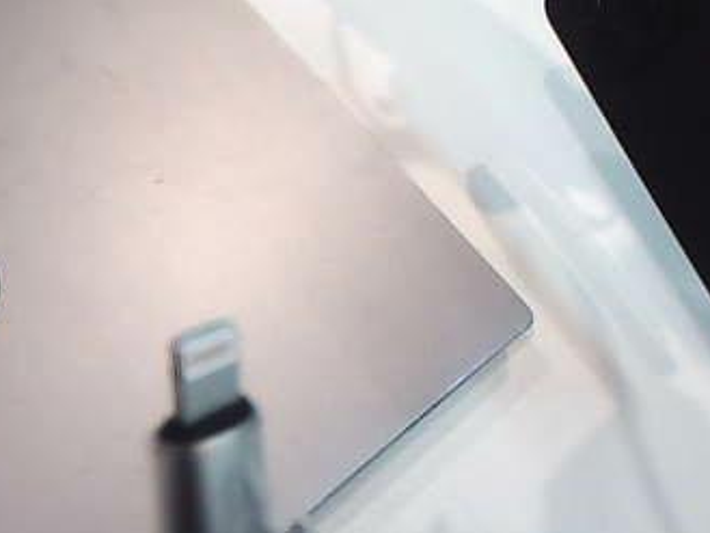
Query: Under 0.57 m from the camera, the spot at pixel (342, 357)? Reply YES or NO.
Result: YES
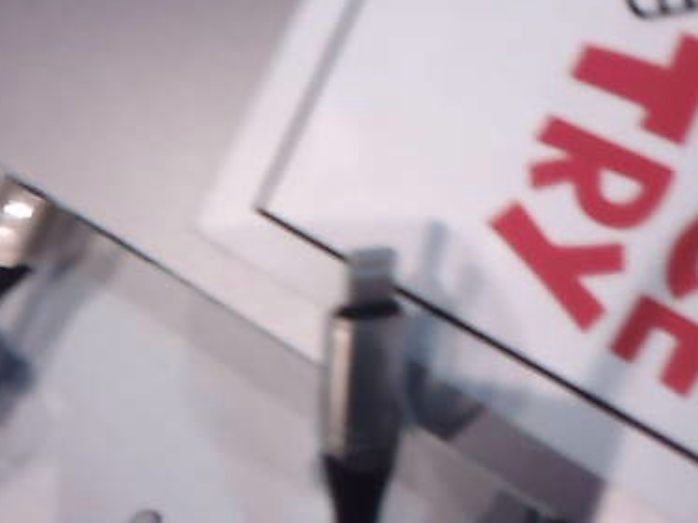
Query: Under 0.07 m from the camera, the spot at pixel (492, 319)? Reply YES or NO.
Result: NO
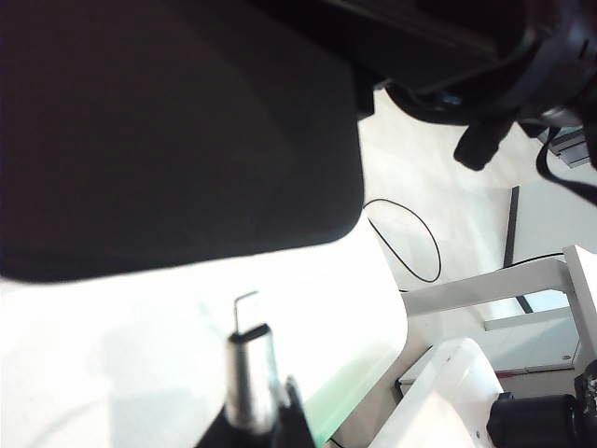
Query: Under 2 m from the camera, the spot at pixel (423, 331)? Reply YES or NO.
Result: YES
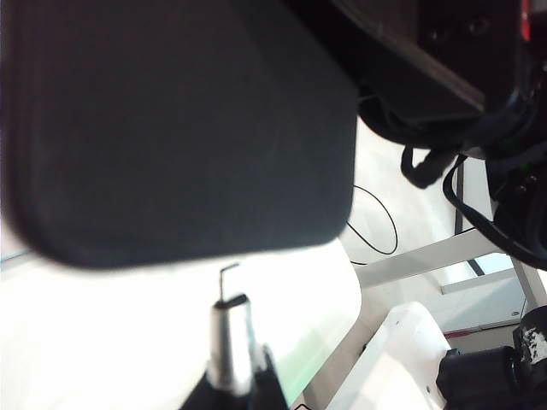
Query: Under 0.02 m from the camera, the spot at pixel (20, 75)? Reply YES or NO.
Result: NO
